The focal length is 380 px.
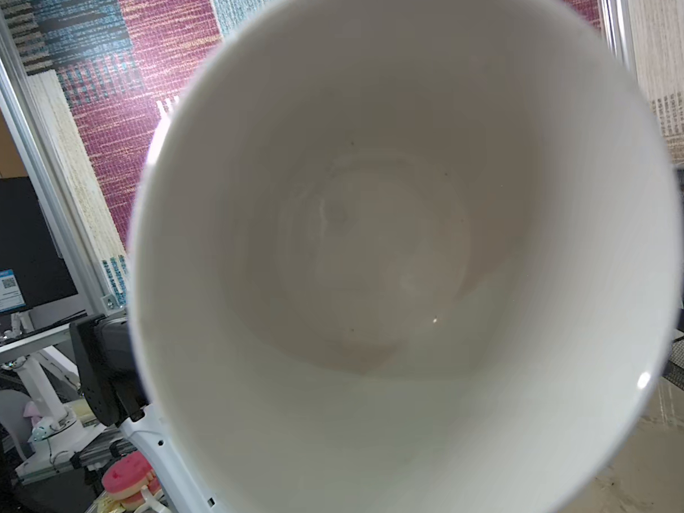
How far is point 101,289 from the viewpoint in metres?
0.782

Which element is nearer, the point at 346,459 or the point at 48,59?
the point at 346,459

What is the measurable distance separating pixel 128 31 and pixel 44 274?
44.7 centimetres

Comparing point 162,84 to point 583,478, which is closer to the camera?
point 583,478

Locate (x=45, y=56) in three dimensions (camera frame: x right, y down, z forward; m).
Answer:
(-0.471, -0.306, 0.724)

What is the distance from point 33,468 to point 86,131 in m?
0.982

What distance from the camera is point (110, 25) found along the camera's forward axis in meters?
0.708

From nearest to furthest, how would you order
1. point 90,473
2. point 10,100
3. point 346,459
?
point 346,459, point 10,100, point 90,473

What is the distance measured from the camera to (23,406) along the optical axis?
1.449 meters

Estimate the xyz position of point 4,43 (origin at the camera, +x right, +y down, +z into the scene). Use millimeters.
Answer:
(-524, -316, 718)

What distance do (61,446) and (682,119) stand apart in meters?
1.667

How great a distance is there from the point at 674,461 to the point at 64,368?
1520 mm

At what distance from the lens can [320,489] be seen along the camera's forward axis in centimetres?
6.8

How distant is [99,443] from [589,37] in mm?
1518

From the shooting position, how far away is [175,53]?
2.322ft

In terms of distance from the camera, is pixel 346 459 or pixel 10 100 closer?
pixel 346 459

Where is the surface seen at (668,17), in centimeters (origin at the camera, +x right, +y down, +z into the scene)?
(51.4, -35.5, 52.5)

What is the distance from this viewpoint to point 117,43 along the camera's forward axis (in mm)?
712

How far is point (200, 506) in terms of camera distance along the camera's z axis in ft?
1.495

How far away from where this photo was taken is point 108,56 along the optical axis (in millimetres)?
716

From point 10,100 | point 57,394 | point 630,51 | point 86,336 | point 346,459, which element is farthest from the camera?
point 57,394

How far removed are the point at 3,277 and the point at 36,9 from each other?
43.6 cm

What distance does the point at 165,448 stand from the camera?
46.4cm
